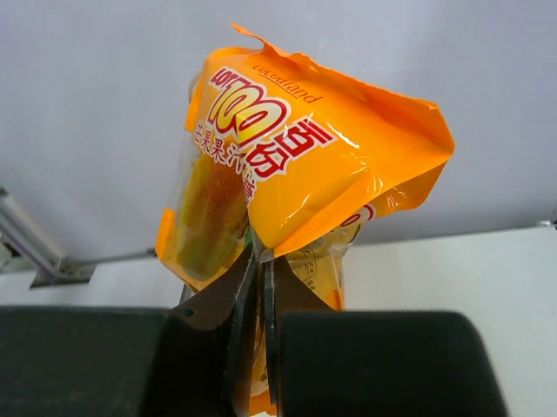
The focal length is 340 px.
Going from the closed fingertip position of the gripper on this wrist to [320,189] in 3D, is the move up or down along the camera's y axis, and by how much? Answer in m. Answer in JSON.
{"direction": "up", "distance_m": 0.025}

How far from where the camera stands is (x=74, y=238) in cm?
71.2

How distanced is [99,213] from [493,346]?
715 millimetres

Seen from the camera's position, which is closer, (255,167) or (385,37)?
(255,167)

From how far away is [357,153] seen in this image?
121 millimetres

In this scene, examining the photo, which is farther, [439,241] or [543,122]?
[439,241]

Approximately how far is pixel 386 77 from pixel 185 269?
16.80 inches

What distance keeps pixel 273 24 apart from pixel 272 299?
1.458 feet

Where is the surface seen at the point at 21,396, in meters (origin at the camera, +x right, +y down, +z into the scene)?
(-0.022, 0.016, 0.030)

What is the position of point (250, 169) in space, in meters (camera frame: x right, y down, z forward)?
(-0.011, -0.017, 0.128)

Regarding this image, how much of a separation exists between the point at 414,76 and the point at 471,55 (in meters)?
0.076

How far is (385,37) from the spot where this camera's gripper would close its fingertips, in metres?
0.416

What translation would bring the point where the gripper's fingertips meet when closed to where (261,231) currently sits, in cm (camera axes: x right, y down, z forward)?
(0.0, -1.0, -3.3)

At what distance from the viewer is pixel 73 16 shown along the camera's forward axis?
431 millimetres

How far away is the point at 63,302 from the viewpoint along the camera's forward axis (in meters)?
0.711

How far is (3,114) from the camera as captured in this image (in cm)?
51.9

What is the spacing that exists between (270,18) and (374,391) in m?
0.487

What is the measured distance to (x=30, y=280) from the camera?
2.572 feet

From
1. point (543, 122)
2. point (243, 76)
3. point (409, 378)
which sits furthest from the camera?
point (543, 122)

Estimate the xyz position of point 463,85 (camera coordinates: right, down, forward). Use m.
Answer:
(0.266, -0.185, 0.487)

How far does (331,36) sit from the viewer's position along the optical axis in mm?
449

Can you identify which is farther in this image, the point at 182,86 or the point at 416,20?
the point at 182,86

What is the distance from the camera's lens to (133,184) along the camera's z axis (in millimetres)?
615

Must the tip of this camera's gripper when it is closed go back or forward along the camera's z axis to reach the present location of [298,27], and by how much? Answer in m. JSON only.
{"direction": "forward", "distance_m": 0.293}

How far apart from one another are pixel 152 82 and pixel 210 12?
13.1cm

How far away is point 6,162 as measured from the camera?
1.906ft

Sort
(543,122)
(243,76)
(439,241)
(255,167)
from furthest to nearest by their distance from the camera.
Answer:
1. (439,241)
2. (543,122)
3. (243,76)
4. (255,167)
